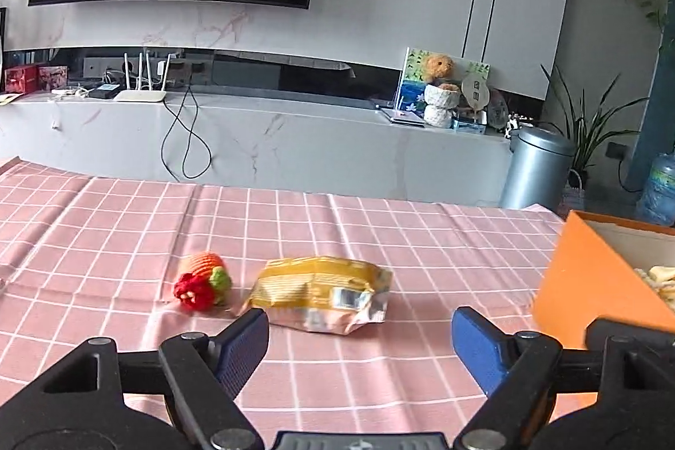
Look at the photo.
Vertical direction of the orange box near (588,284) from the metal bin near (534,170) in the frame: down
The vertical direction in the picture that takes the long white TV console to the orange box near (588,284) is down.
The vertical direction in the picture that takes the metal bin near (534,170) to the yellow snack bag near (322,292) is down.
For horizontal centring in the image, the orange box near (588,284) has to move to the left.
